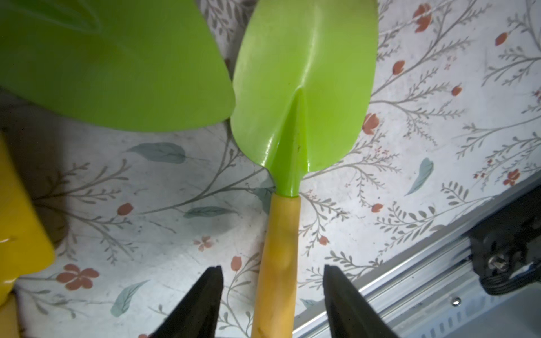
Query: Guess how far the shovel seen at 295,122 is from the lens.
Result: 96 mm.
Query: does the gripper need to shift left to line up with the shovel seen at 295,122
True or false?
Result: False.
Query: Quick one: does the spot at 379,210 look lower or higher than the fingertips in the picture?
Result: Higher.
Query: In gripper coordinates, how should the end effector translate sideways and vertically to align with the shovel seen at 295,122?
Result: Right 13 mm; up 64 mm.
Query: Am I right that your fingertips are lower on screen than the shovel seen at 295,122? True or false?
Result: True.
